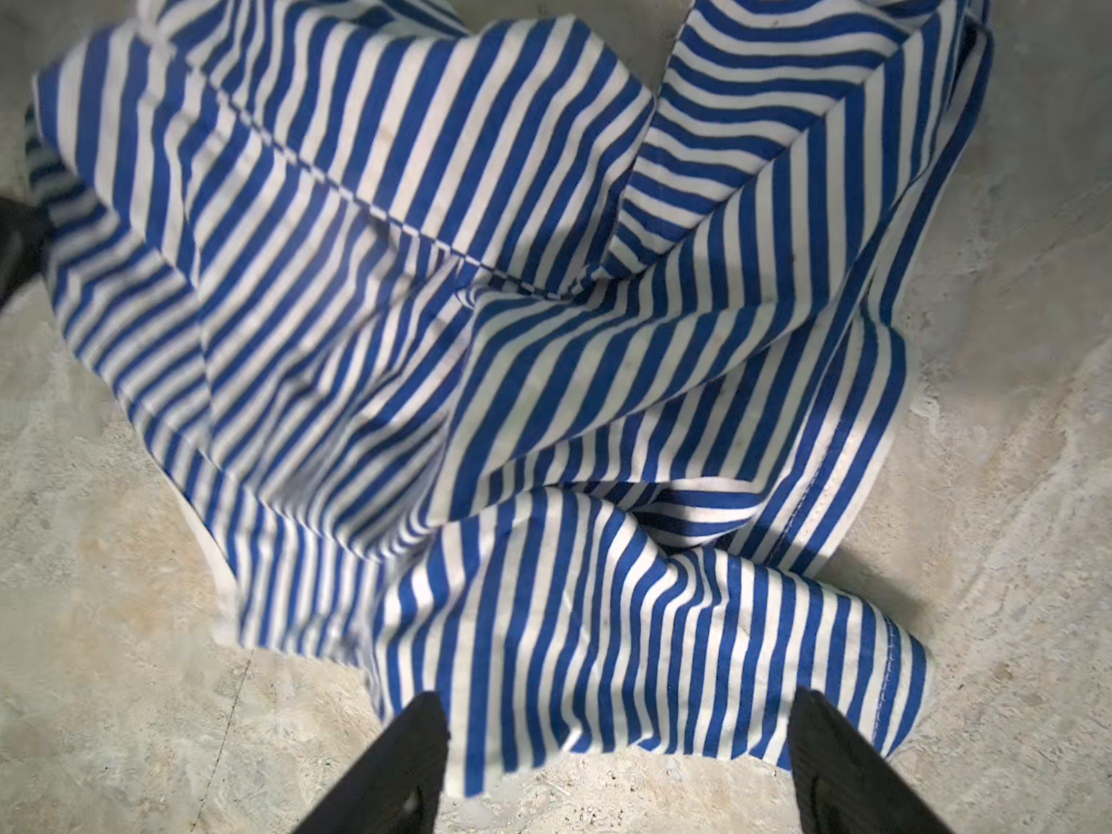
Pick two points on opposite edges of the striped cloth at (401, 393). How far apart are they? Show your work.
Physical span ≈ 30.4 cm
Opposite edges: (115, 393), (902, 393)
Span in the image = 902 - 115 = 787 px
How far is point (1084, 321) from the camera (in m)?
0.160
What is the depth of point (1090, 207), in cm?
15.6
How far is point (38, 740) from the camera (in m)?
0.260
